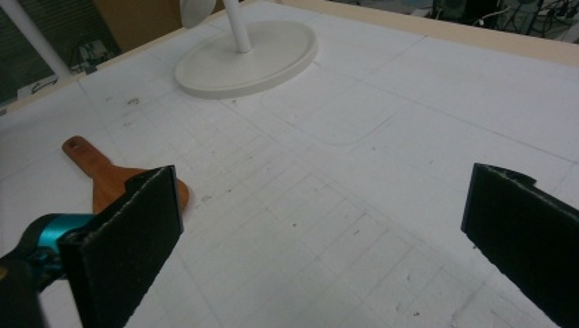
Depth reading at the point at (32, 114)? 44.0 cm
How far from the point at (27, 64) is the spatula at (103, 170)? 274.0 cm
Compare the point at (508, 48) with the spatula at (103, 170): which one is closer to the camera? the spatula at (103, 170)
